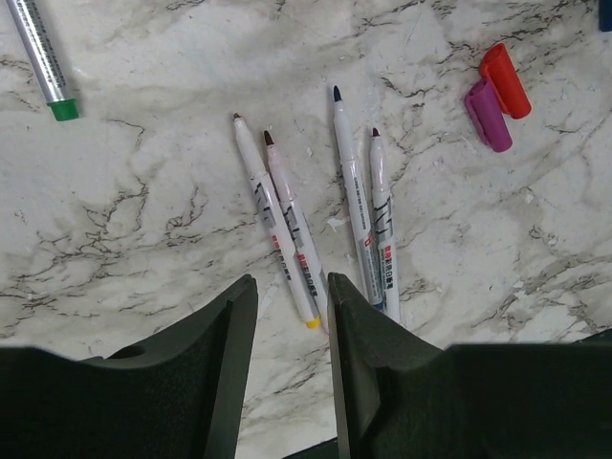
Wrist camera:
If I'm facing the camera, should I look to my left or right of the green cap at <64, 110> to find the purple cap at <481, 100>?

Left.

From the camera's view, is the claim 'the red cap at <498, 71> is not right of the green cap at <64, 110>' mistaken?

Yes.

